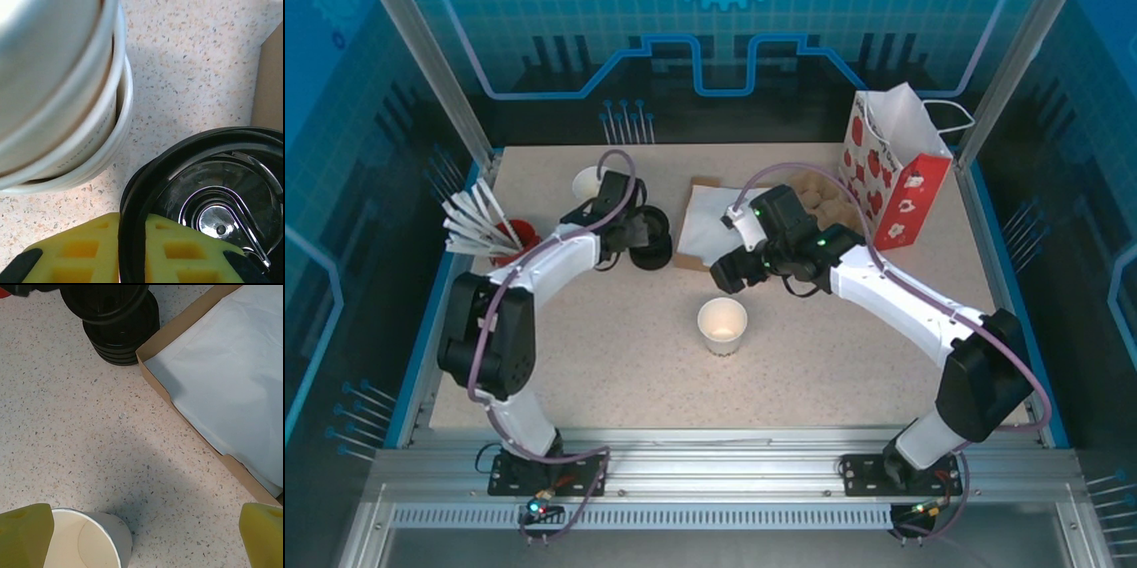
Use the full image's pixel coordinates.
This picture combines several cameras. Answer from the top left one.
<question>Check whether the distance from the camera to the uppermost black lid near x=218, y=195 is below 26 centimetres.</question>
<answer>yes</answer>
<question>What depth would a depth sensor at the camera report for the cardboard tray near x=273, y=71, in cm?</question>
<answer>20.3</answer>
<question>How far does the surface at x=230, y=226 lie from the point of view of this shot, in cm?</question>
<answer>10.7</answer>
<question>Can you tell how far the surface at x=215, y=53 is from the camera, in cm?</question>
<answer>23.6</answer>
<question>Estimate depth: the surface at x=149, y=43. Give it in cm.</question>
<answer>23.5</answer>
